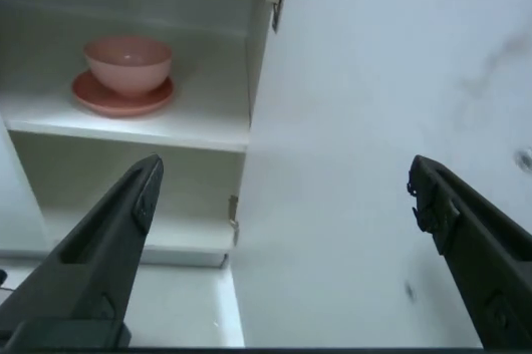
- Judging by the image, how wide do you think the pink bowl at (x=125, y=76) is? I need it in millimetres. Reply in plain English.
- Width-wise, the pink bowl at (x=125, y=76) comes in at 125 millimetres.
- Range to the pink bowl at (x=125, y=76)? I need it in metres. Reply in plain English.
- The camera sees the pink bowl at (x=125, y=76) at a depth of 0.530 metres.
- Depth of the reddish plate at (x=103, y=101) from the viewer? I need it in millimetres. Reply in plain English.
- The z-distance from the camera to the reddish plate at (x=103, y=101) is 539 millimetres.
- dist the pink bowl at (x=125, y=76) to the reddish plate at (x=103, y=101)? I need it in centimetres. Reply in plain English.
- The distance of the pink bowl at (x=125, y=76) from the reddish plate at (x=103, y=101) is about 5.7 centimetres.
